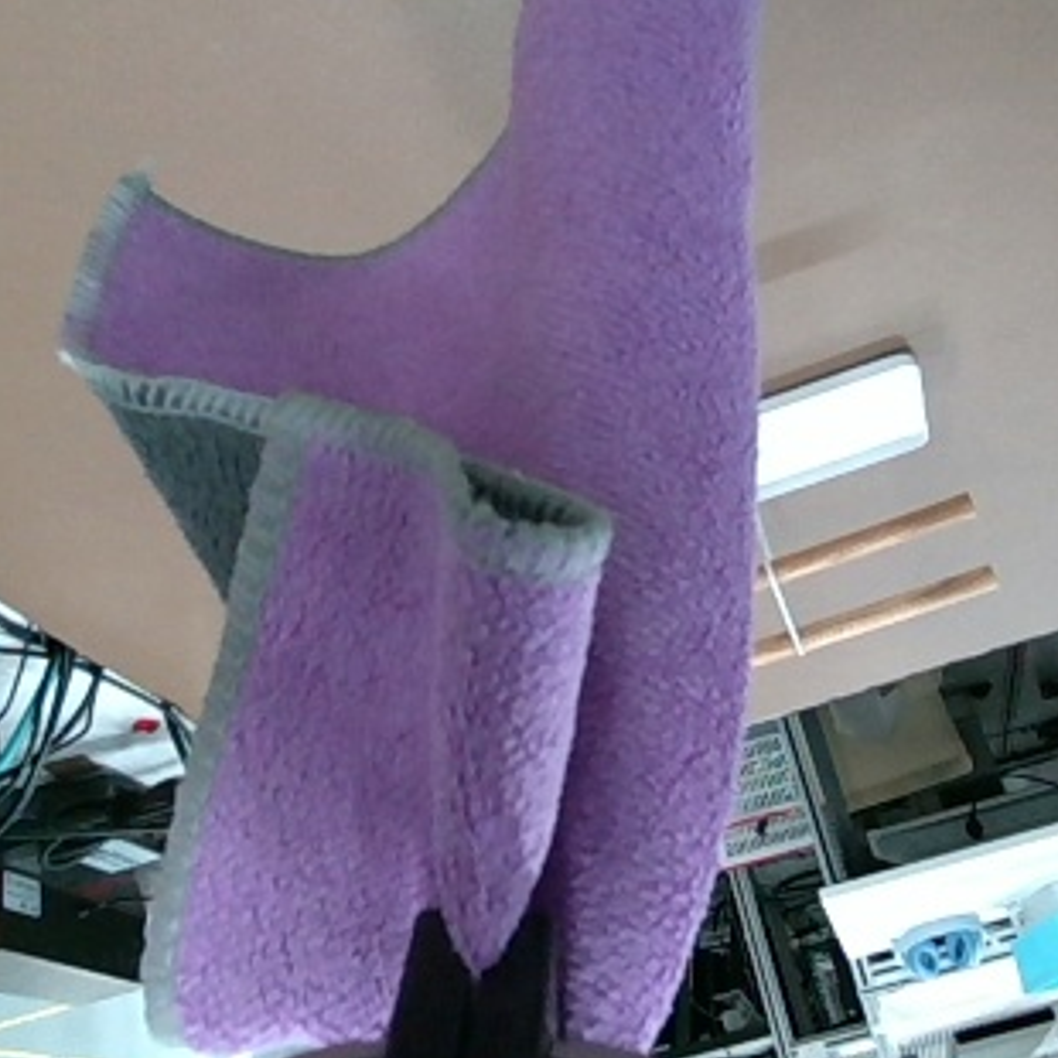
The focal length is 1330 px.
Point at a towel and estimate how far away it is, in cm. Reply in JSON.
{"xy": [472, 708], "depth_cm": 14.0}
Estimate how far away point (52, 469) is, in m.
0.686
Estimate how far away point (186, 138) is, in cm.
52.4
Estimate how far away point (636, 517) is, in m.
0.151
